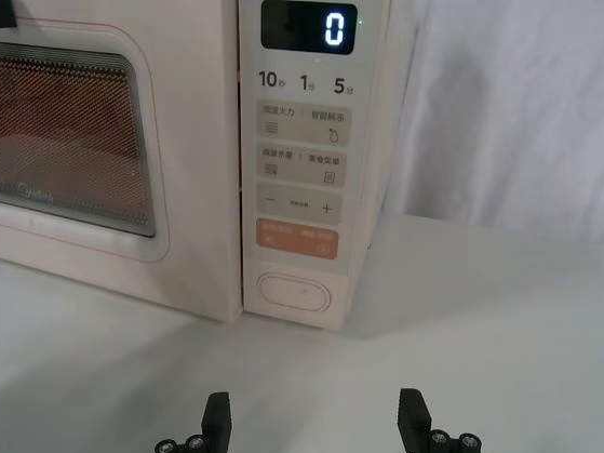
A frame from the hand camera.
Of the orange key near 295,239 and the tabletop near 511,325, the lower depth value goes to the orange key.
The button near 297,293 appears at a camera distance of 32.0 centimetres.
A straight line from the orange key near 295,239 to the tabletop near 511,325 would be 21.3 centimetres long.
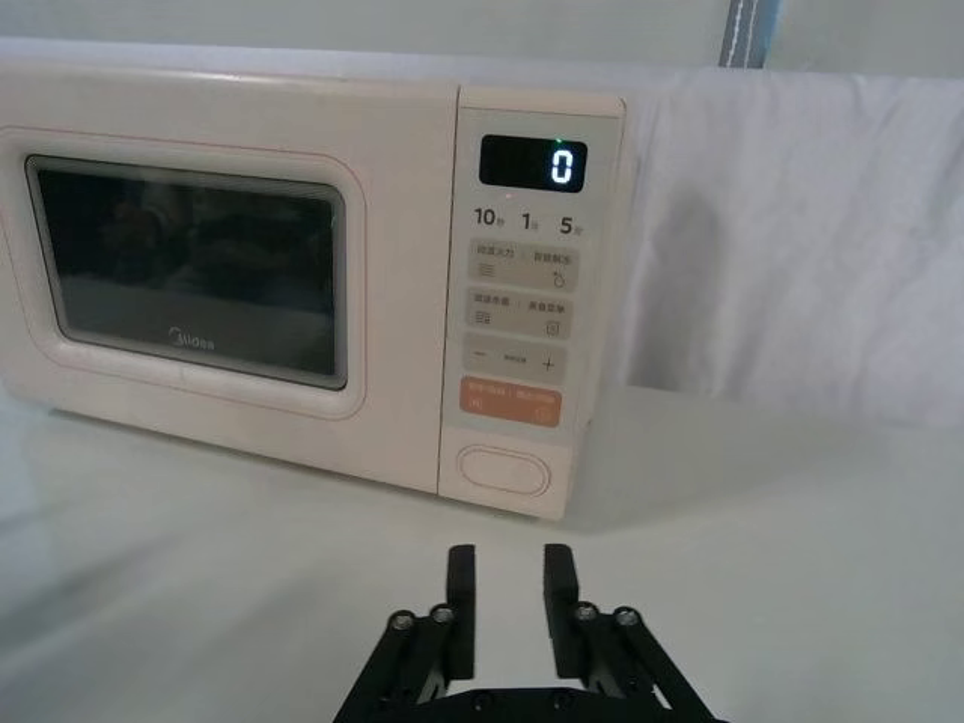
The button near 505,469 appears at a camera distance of 35.7 centimetres.
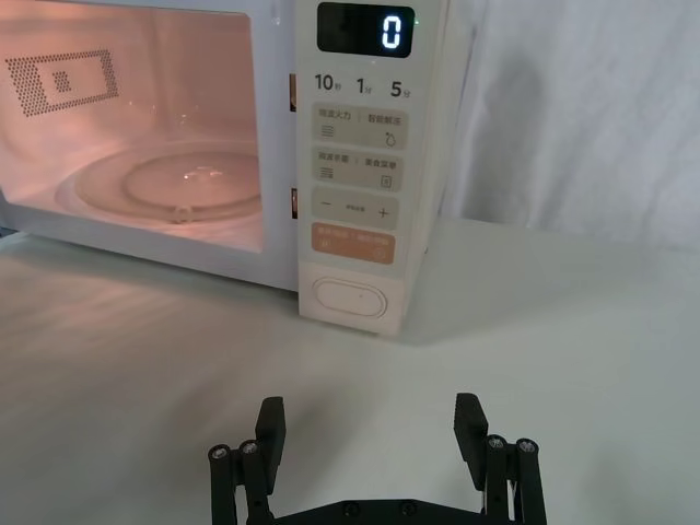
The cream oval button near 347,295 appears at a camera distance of 32.0 centimetres.
